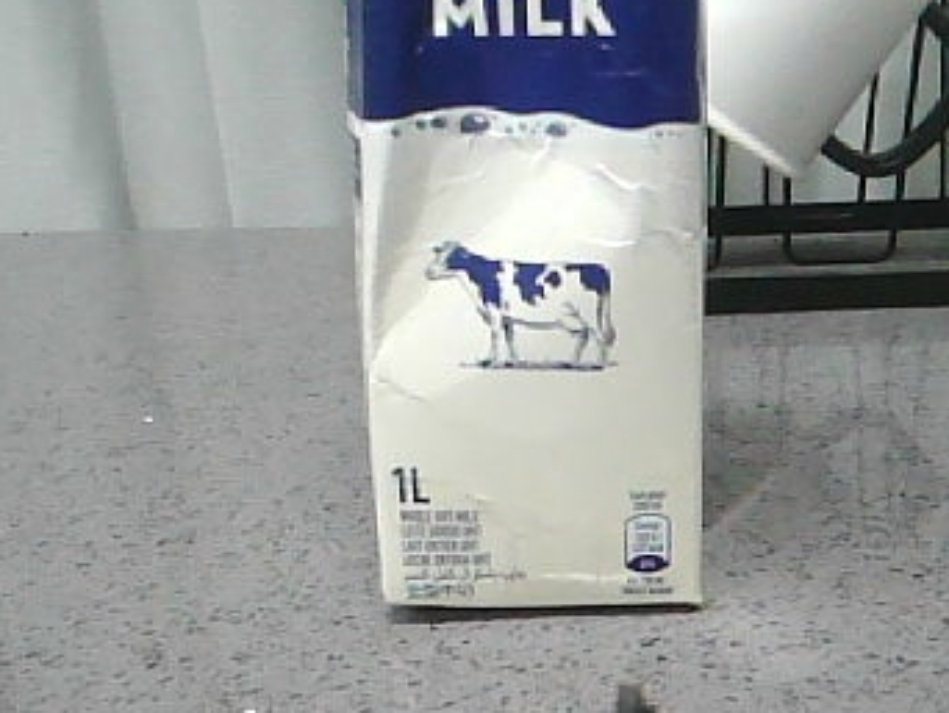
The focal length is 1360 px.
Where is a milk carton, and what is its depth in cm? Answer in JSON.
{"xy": [525, 76], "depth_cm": 27.1}
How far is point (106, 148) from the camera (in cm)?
69.3
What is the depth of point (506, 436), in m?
0.299
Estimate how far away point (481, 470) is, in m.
0.302
